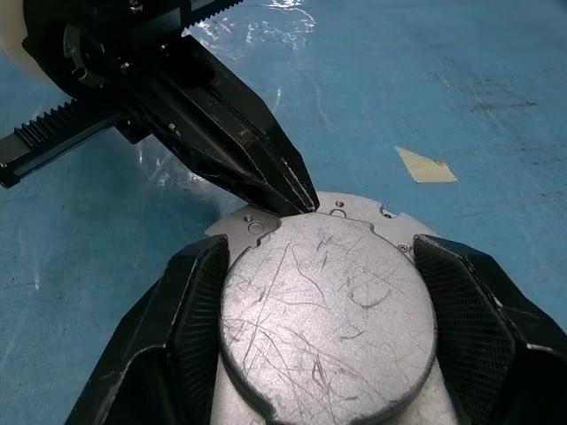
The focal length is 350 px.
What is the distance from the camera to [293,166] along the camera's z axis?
11.0cm

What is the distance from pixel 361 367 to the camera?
0.233 ft

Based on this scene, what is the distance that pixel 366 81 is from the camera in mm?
247

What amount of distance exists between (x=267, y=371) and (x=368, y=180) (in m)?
0.136

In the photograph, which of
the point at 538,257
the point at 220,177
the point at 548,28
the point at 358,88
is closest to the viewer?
the point at 220,177

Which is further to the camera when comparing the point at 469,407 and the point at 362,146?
the point at 362,146

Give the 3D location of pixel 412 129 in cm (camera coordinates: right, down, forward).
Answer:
(8.2, -5.3, 21.7)

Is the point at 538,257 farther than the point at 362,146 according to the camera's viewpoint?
No

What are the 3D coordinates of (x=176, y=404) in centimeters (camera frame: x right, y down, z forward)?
(-1.9, 3.4, 6.3)

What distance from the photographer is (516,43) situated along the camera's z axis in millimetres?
302

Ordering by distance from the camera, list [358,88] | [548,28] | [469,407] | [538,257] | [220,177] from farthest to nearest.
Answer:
[548,28]
[358,88]
[538,257]
[220,177]
[469,407]

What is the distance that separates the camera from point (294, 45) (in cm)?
27.0

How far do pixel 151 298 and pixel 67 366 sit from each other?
0.268ft

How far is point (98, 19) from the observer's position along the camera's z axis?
93 millimetres

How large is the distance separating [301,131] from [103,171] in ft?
0.361

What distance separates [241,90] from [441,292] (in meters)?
0.083

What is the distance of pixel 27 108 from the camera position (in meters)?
0.200

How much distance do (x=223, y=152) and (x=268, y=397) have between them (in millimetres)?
68

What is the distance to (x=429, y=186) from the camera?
18.7 cm

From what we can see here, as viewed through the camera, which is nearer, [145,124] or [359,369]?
[359,369]

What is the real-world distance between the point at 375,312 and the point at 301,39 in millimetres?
256

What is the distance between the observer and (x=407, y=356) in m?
0.072

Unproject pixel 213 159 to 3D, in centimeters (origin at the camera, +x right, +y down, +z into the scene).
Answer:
(-2.0, -1.7, 10.5)
